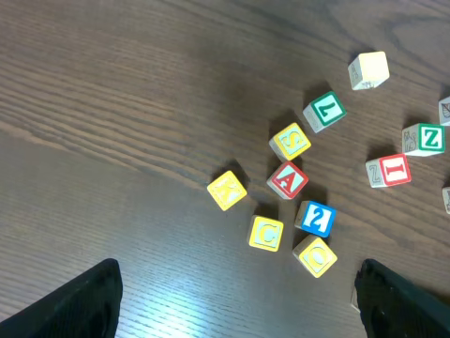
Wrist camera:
If a spotlight sweeping sideways lit the block at (368, 67) first and then the yellow cube at (227, 191), which way was it moving, left or right?
A) left
B) right
A)
If a plate must go to the left of both the yellow cube at (227, 191) and the block at (368, 67) in the image, which one must it go beside, the block at (368, 67) or the yellow cube at (227, 191)?
A) the yellow cube
B) the block
A)
If the gripper ignored the item closer to the image's bottom edge, which of the block at (368, 67) or the yellow cube at (227, 191) would it pick?
A) the block
B) the yellow cube
A)
Reading the image line by line, starting at the top like a page of text, which of the block at (368, 67) or the yellow cube at (227, 191) comes earlier?
A) the yellow cube
B) the block
B)
